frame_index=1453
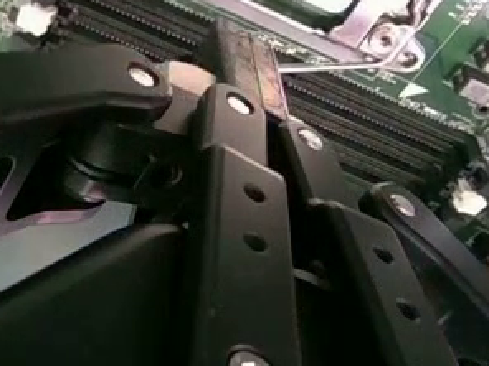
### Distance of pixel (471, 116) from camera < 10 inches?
yes

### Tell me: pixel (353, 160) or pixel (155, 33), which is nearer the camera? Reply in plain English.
Pixel (155, 33) is the nearer one.

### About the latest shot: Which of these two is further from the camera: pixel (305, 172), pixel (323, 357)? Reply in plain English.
Pixel (305, 172) sits farther back.

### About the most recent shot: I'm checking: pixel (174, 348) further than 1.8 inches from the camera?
yes

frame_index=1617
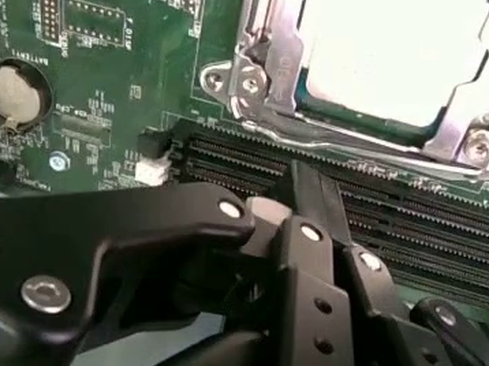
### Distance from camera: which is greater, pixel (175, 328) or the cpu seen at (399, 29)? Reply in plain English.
That would be the cpu seen at (399, 29).

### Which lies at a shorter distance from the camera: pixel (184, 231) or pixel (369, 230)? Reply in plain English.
Pixel (184, 231) is nearer the lens.

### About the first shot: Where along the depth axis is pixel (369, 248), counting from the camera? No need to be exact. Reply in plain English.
It's about 4 inches away.

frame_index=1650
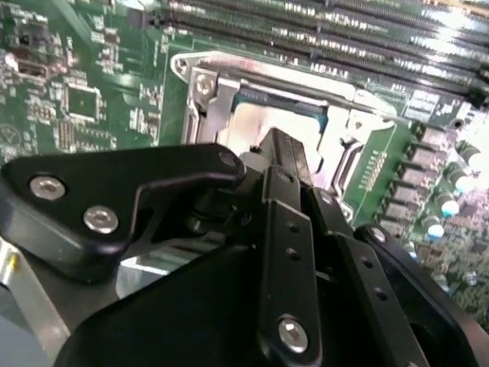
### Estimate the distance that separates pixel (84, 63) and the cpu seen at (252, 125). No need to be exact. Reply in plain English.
I'd say 3 inches.

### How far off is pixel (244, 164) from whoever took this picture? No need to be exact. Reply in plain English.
I'd estimate 5 inches.

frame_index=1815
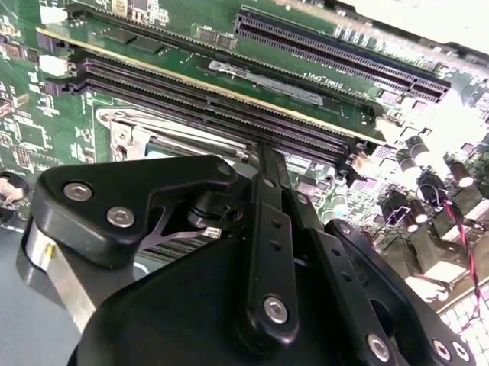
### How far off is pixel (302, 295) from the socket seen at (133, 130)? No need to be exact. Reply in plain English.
Roughly 5 inches in a straight line.

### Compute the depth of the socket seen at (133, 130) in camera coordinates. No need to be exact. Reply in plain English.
Around 6 inches.

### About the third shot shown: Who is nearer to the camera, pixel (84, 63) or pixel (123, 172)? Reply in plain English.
Closer: pixel (123, 172)

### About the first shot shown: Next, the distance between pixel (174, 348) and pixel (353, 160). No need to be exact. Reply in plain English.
Around 7 inches.

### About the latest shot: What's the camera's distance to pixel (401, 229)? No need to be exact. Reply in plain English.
Approximately 7 inches.

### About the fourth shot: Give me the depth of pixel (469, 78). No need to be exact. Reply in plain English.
Close to 5 inches.

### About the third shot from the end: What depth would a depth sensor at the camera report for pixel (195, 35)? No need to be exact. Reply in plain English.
The depth is 7 inches.

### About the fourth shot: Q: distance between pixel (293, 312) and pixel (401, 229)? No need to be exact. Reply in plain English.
It comes to 6 inches.

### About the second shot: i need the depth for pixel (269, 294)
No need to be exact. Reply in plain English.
4 inches or so.

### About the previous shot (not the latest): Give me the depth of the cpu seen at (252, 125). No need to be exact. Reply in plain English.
Roughly 7 inches.

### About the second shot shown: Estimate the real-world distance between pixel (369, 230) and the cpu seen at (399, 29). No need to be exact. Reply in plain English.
roughly 3 inches

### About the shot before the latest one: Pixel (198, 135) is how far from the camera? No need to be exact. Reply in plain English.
Roughly 7 inches.

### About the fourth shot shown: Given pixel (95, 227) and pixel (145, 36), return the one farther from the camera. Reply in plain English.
It would be pixel (145, 36).

